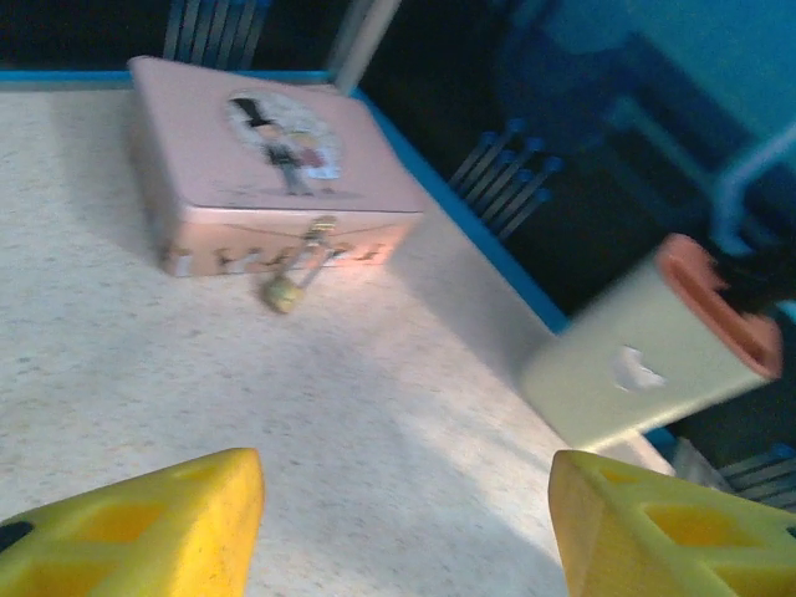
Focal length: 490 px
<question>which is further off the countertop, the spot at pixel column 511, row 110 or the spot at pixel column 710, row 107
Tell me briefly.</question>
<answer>The spot at pixel column 710, row 107 is higher.</answer>
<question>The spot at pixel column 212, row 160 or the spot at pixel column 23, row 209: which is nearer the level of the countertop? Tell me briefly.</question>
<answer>The spot at pixel column 23, row 209 is lower.</answer>
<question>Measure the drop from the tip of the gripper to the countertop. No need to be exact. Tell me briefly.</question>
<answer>The drop is 27 cm.</answer>
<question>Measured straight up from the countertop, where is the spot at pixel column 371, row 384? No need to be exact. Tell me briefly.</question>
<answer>It's 0 cm up.</answer>
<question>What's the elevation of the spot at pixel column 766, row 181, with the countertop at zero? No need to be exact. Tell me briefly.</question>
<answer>It's 27 cm up.</answer>
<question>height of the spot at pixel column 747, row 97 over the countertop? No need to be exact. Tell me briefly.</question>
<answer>It's 31 cm up.</answer>
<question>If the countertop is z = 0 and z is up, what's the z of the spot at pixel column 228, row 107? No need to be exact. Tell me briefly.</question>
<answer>Its height is 9 cm.</answer>
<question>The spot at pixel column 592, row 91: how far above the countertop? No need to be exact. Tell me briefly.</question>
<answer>It's 22 cm up.</answer>
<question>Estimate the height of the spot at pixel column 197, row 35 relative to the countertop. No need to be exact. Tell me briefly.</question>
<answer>It's 4 cm up.</answer>
